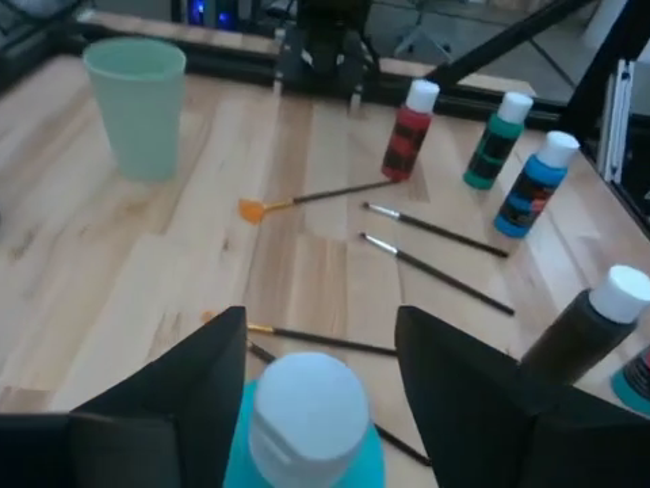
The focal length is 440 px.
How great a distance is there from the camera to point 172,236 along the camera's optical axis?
360 millimetres

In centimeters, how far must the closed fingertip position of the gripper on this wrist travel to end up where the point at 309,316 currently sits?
21.9

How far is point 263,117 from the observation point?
0.54 m

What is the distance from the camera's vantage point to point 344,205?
0.43 metres

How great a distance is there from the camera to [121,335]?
28.4cm

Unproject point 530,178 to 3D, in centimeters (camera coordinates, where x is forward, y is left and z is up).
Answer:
(40.8, -18.3, 5.9)

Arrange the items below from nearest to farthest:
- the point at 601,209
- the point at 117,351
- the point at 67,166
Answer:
the point at 117,351
the point at 67,166
the point at 601,209

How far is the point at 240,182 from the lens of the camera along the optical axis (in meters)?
0.43

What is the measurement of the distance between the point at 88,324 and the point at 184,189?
16.6 cm

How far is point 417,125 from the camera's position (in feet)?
1.45

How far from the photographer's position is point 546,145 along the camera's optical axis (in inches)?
15.52

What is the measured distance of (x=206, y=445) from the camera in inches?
2.64

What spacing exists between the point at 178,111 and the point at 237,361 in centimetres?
34.6

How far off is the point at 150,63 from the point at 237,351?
375mm

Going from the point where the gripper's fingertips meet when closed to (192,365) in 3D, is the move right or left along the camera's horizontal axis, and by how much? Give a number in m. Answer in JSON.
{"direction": "left", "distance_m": 0.022}

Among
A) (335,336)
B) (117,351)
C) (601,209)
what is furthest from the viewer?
(601,209)

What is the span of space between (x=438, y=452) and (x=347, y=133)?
19.20 inches

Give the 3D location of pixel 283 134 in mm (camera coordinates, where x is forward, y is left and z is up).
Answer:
(512, 49, 127)

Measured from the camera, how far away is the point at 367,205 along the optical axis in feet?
1.43

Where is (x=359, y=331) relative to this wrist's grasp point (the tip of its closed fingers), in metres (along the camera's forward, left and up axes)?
(0.215, -0.024, -0.044)

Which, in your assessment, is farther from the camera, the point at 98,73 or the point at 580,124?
the point at 580,124

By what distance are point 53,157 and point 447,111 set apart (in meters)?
0.49

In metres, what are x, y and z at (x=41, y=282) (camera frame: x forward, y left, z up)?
(0.302, 0.207, -0.028)

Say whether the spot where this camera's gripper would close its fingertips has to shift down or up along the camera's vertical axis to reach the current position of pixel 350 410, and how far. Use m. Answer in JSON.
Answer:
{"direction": "down", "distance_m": 0.018}

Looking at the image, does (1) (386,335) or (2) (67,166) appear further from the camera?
(2) (67,166)

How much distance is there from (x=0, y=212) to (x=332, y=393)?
0.37 meters

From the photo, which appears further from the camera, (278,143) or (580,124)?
(580,124)
